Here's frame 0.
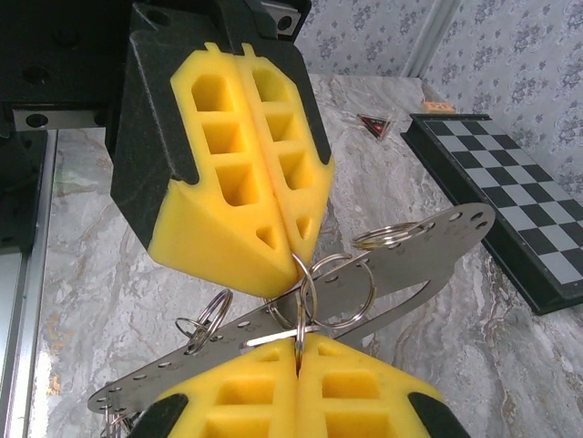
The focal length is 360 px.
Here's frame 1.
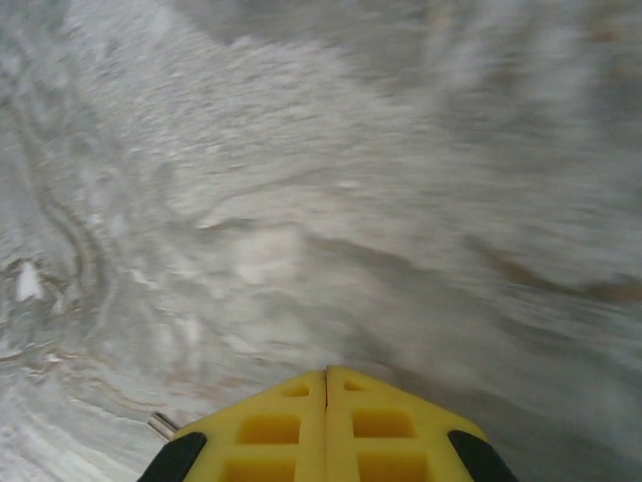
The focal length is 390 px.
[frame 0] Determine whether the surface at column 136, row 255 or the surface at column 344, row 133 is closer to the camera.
The surface at column 136, row 255.
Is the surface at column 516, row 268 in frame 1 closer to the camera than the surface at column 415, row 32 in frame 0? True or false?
True.
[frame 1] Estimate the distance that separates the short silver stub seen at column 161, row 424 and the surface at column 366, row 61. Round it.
About 5 in.
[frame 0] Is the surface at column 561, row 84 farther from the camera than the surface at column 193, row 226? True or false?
True.
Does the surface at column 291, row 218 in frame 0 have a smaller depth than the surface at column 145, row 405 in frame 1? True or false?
True.
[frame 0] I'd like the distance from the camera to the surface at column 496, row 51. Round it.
About 27 in.
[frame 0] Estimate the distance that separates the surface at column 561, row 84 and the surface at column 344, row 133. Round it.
About 14 in.
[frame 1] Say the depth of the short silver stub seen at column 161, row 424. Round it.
About 5 in.
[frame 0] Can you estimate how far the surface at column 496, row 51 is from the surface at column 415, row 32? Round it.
About 7 in.
